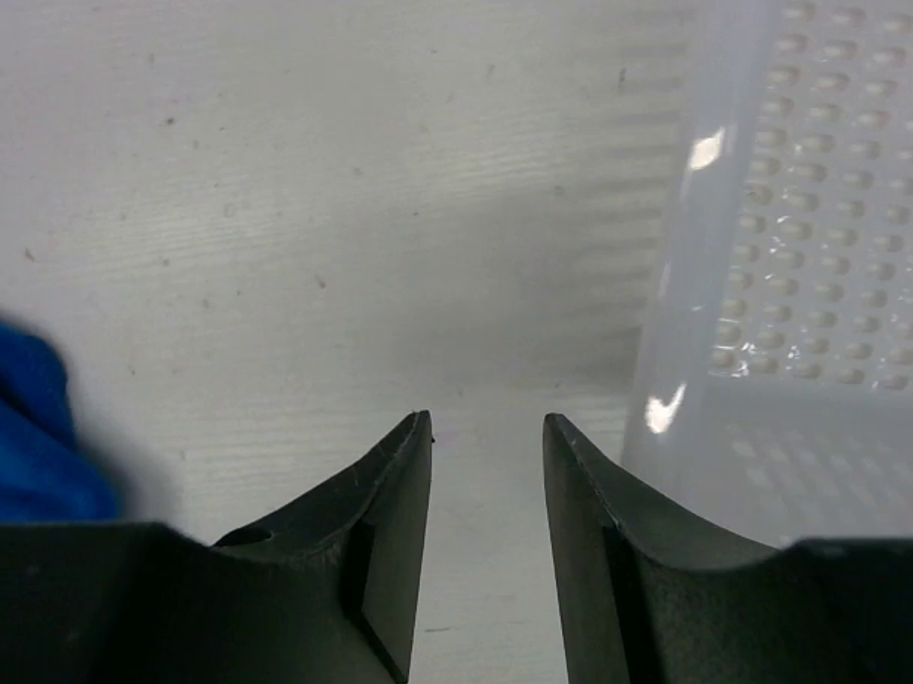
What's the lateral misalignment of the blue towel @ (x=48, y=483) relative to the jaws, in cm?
Left 15.7 cm.
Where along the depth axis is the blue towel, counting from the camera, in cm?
20.8 cm.
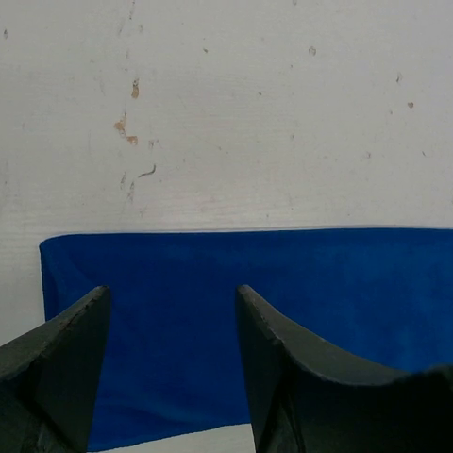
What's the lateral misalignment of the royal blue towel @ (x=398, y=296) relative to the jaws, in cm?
Right 18.6 cm.
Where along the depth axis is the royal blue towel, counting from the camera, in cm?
31.6 cm.
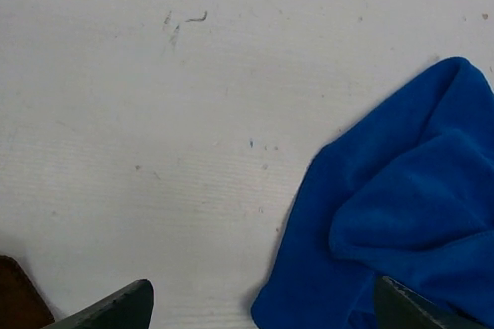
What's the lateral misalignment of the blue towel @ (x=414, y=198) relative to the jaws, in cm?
Right 9.6 cm.
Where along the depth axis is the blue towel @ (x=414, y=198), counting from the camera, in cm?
26.1 cm.
